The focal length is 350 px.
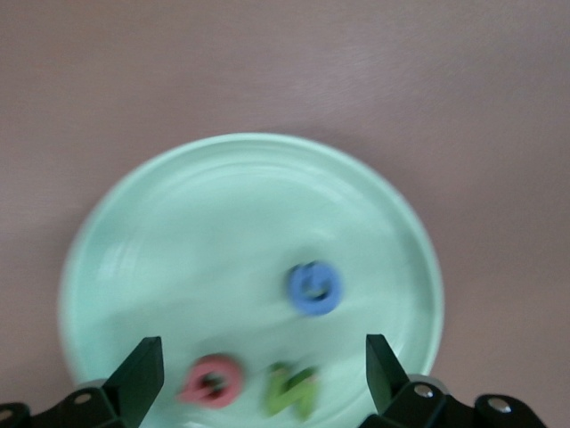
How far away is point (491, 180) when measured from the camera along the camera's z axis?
198 mm

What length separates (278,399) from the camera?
20.7cm

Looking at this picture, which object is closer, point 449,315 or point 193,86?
point 193,86

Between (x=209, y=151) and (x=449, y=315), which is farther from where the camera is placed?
(x=449, y=315)

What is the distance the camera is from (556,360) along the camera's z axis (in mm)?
221

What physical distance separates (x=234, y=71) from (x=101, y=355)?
0.17 m

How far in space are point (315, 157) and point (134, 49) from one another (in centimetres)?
11.0

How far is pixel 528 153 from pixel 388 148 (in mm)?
82

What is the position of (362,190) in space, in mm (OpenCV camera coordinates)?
(39, -13, 179)

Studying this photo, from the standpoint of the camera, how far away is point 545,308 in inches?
8.41

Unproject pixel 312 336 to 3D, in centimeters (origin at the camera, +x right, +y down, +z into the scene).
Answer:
(1.5, 7.3, 20.8)

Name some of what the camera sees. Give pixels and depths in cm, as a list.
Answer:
- red letter [212, 379]: 20.8 cm
- blue letter [313, 287]: 19.9 cm
- pale green plate [179, 224]: 19.2 cm
- green letter [291, 389]: 20.6 cm

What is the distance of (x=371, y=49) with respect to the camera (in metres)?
0.18

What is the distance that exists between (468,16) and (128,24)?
17.8 centimetres

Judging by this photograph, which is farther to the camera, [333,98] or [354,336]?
[354,336]

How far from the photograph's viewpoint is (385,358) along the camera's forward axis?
0.12m

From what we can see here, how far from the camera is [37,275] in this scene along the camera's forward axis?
198 millimetres

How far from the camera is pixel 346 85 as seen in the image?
7.31 inches
